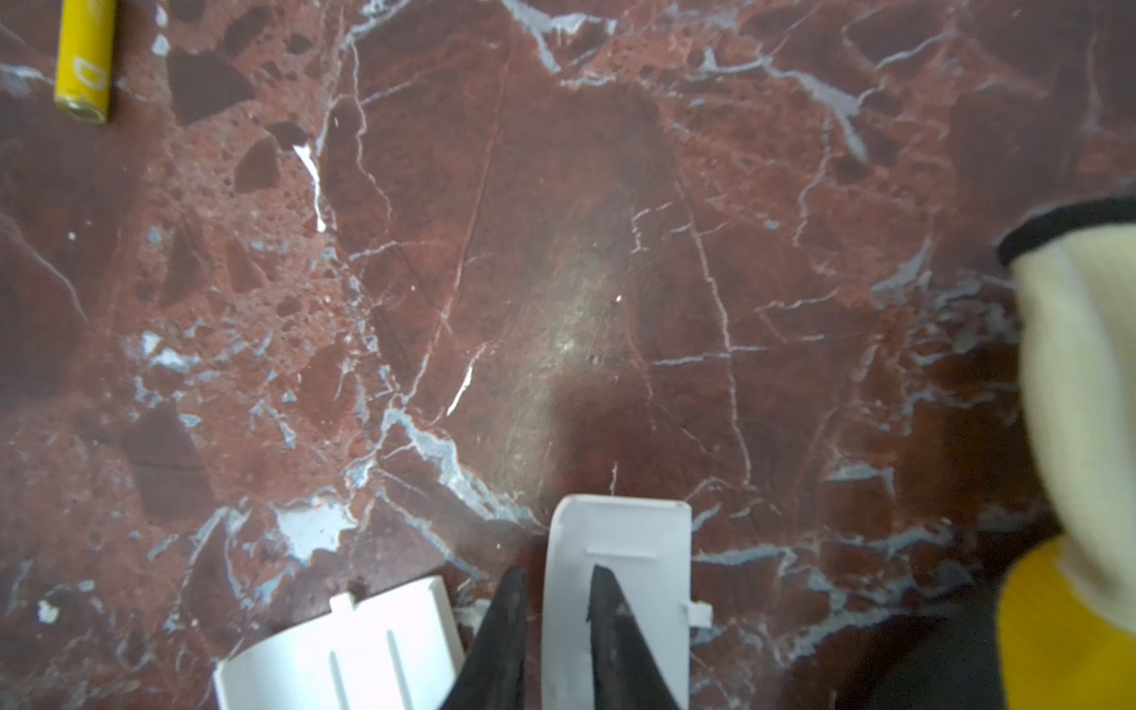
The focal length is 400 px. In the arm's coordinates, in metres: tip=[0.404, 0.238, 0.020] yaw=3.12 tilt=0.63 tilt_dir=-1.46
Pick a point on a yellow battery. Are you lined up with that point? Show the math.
Yellow battery: at (89, 72)
Spot straight below the gripper: (551, 578)
Error right in the image ≈ -0.137 m
Error up in the image ≈ 0.133 m
Image right, in the arm's axes = (cos(yaw), sin(yaw)) = (cos(3.12), sin(3.12)) = (-1.000, 0.022)
Image up, in the arm's axes = (-sin(yaw), cos(yaw)) = (-0.022, -1.000)
Move = error right × image right + error up × image up = -0.137 × (-1.000, 0.022) + 0.133 × (-0.022, -1.000) = (0.134, -0.136) m
New position = tip + move = (0.404, 0.238) + (0.134, -0.136) = (0.538, 0.102) m
Distance to move = √(0.134² + (-0.136)²) = 0.191 m
Lined up (within 0.02 m)? 0.191 ≥ 0.02, so no
